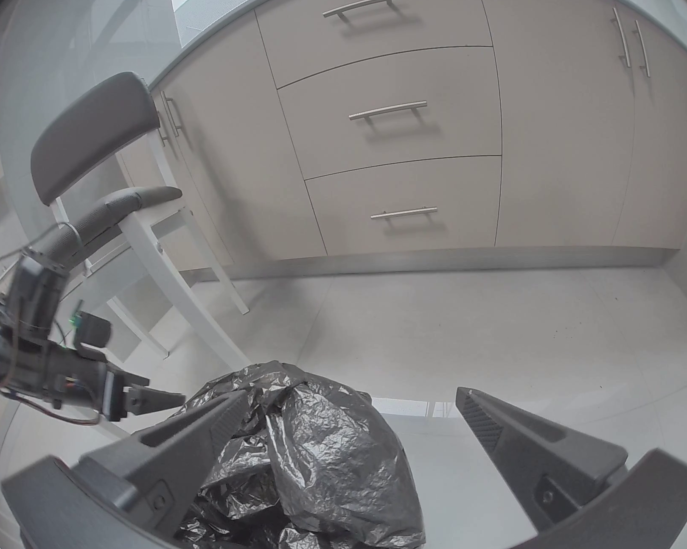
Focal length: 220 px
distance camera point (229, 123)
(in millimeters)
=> 460mm
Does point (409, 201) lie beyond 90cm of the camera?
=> no
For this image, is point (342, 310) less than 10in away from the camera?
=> no
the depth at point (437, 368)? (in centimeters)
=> 39.7cm
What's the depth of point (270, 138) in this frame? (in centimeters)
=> 46.8cm
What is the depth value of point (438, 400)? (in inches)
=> 13.5in
